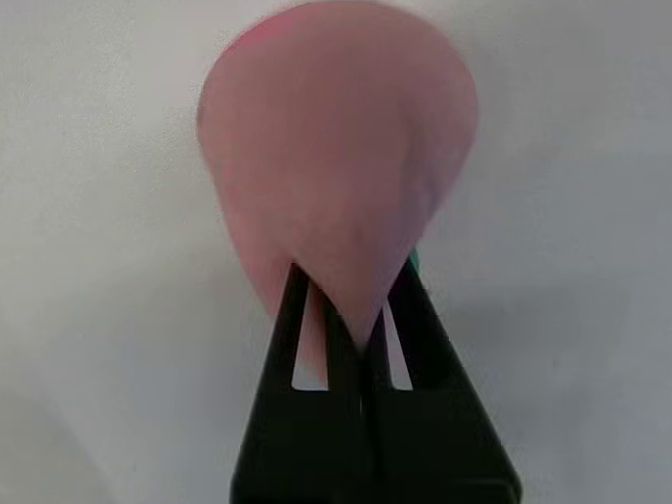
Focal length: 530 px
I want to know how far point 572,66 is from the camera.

~14.8 cm

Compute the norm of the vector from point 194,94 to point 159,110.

~1.1 cm

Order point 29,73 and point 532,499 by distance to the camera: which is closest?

point 29,73

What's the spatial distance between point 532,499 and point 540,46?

~14.6 cm

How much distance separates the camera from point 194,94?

~14.4 cm

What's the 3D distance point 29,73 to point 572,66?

~15.0 cm

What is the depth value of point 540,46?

~14.6 cm

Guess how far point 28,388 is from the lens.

~16.5 cm

